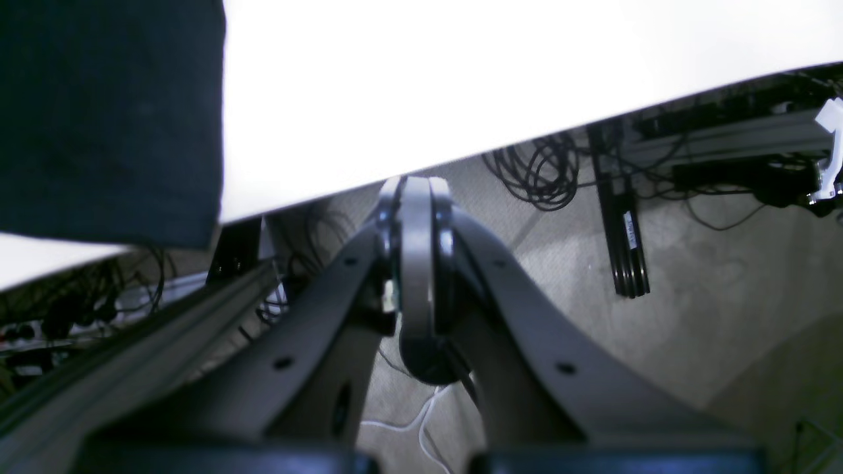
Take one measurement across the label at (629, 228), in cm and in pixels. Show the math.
True size ≈ 10.5 cm
Opposite edges: (626, 212), (633, 249)
Size in pixels = √((633 - 626)² + (249 - 212)²) = 38 px
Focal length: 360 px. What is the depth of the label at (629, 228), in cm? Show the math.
Depth = focal length × true size / size in pixels = 360 × 10.5 / 38 = 99.5 cm
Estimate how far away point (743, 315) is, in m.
1.139
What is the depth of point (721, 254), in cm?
109.6
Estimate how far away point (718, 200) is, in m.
1.072
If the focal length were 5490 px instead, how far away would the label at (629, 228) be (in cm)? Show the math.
Depth = focal length × true size / size in pixels = 5490 × 10.5 / 38 = 1517.0 cm
